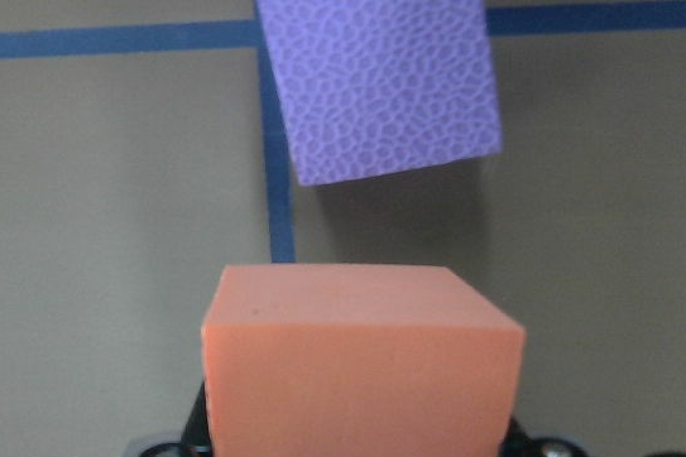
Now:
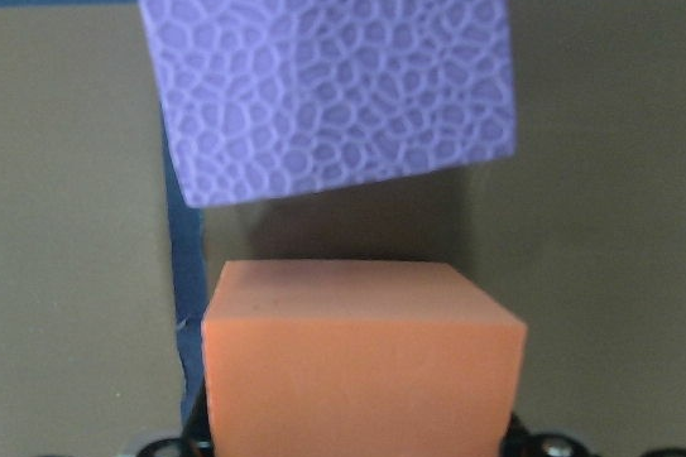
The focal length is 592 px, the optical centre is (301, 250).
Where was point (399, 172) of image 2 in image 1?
[427, 162]
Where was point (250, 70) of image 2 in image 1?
[338, 104]
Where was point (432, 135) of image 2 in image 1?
[447, 140]
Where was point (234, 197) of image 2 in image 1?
[328, 179]
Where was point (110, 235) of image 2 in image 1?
[223, 208]
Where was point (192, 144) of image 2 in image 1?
[304, 148]
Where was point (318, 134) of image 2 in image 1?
[379, 141]
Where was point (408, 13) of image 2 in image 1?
[432, 69]
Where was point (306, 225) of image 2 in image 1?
[362, 200]
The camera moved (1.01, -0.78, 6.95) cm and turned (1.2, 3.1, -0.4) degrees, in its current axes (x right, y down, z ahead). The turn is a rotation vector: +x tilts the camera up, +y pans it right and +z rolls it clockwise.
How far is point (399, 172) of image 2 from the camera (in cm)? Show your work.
Match in image 1: (427, 162)
Lens distortion: small
With the camera's turn undone = (427, 162) rotated by (-1.2, -3.1, 0.4) degrees = (394, 176)
Disparity in x = 394 - 399 = -5 px, too small to triangulate
Depth ≈ 10.1 cm
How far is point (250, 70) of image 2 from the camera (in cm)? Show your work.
Match in image 1: (338, 104)
Lens distortion: small
With the camera's turn undone = (338, 104) rotated by (-1.2, -3.1, 0.4) degrees = (307, 118)
Disparity in x = 307 - 250 = 57 px
Pixels from centre = 307 - 301 = 6 px
Depth = (focal length * move right - pixels from centre * move ahead) / disparity = (592 * 1.01 - 6 * 6.95) / 57 = (597.92 - 41.7) / 57 = 556.22 / 57 = 9.8 cm
